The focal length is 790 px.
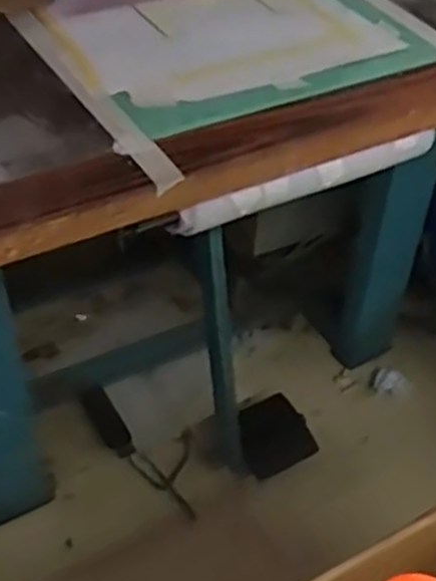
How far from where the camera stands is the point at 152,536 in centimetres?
115.8

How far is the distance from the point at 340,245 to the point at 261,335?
24.2cm

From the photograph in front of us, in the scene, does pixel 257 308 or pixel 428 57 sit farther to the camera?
pixel 257 308

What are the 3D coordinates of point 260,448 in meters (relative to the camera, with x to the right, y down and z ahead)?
(0.062, 0.233, 1.147)

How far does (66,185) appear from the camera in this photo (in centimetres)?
57.4

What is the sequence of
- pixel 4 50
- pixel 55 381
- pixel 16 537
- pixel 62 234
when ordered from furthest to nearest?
pixel 55 381 > pixel 16 537 > pixel 4 50 > pixel 62 234

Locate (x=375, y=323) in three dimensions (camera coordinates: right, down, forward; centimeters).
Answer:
(28.8, 6.2, 143.2)

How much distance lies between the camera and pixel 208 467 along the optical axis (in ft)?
4.070

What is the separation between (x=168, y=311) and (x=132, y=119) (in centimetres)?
86.4

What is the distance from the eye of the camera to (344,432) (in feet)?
4.389

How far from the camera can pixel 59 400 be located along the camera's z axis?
4.331 ft

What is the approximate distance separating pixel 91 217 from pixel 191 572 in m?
0.774

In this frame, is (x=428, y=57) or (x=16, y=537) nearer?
(x=428, y=57)

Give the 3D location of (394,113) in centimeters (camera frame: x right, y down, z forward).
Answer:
(15.3, -15.1, 68.7)

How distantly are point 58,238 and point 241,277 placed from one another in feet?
2.777

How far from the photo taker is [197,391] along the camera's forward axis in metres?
1.348

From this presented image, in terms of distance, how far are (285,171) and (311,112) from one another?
2.34 inches

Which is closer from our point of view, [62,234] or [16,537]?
[62,234]

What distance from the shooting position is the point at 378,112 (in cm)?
68.5

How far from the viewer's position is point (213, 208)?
65.2 centimetres

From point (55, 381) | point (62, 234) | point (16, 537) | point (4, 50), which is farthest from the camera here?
point (55, 381)

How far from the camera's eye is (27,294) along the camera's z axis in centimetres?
145.7

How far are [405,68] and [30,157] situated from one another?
1.151 feet
